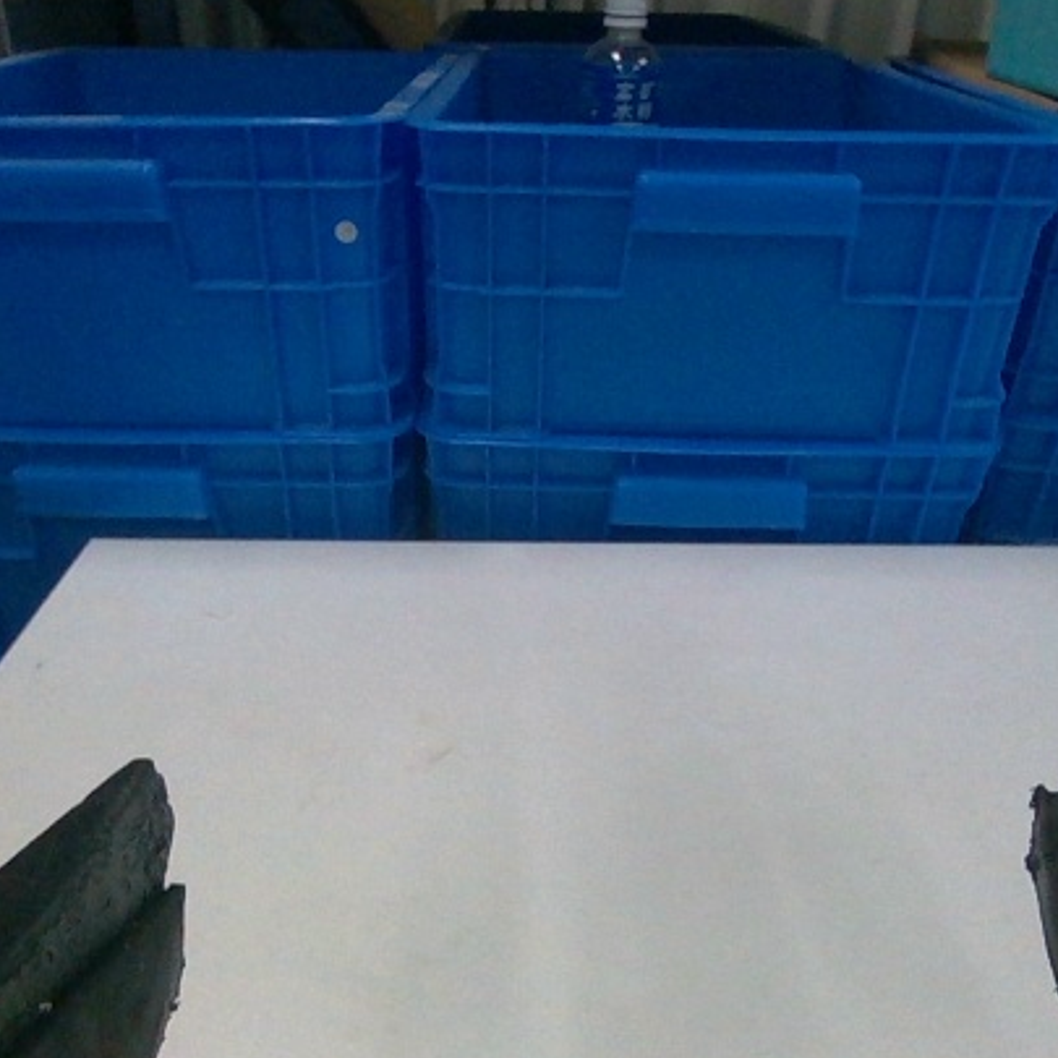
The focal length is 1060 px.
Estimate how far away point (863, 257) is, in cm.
51.2
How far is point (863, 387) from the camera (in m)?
0.548
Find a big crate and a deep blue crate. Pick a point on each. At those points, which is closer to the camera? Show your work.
Big crate: at (129, 239), depth ≈ 50.0 cm
Deep blue crate: at (495, 487), depth ≈ 57.9 cm
Comparison: 50.0 < 57.9
Closer: big crate
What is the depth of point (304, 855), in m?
0.380
